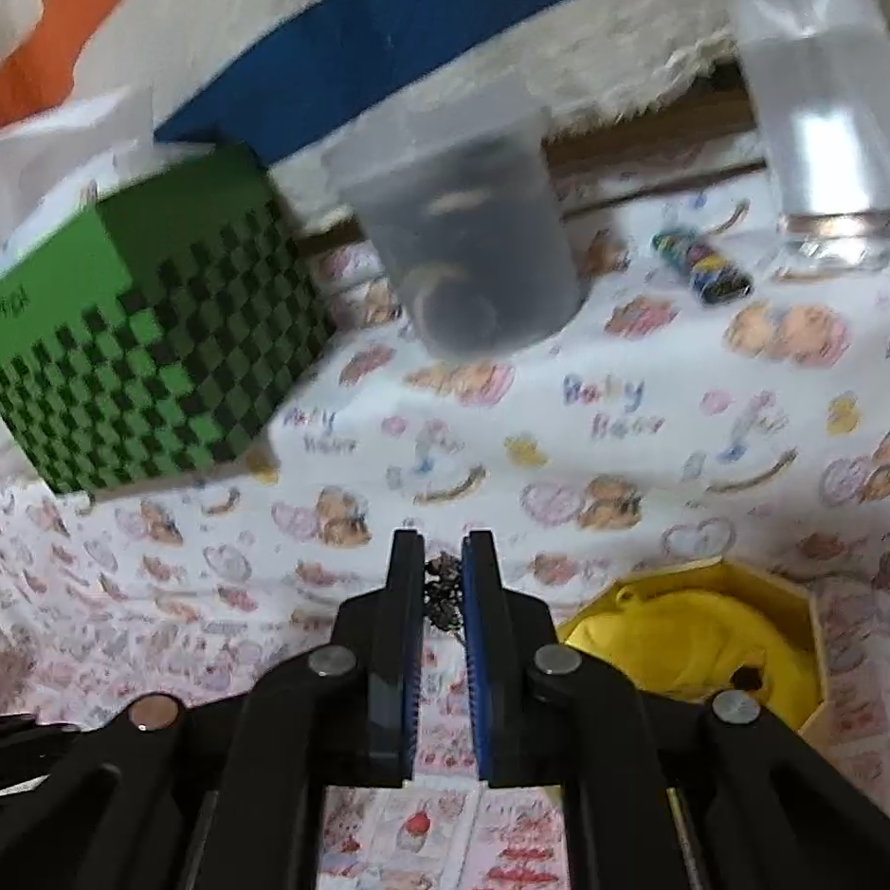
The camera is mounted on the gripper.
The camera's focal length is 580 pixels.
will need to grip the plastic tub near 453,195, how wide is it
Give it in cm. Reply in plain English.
The real width of the plastic tub near 453,195 is roughly 7.8 centimeters.
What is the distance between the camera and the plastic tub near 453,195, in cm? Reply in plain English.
The estimated depth of the plastic tub near 453,195 from the camera is 20.8 centimeters.
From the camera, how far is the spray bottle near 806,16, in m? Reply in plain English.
From the viewpoint of this photo, the spray bottle near 806,16 is 0.159 meters away.
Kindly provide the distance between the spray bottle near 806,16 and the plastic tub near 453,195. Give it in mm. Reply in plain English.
The spray bottle near 806,16 and the plastic tub near 453,195 sit about 167 millimeters from each other.
